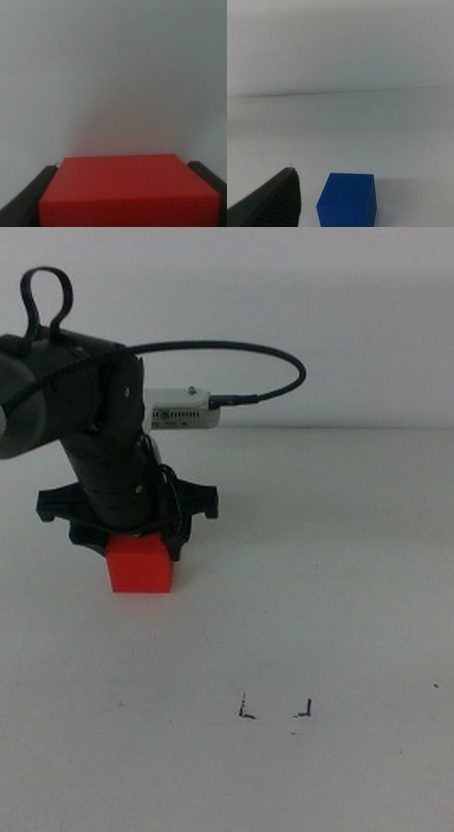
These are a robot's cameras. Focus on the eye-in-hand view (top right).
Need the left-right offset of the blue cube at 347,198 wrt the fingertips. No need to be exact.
3 cm to the left
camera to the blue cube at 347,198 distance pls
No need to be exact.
28 cm
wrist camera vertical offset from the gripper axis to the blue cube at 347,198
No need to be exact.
10 cm down
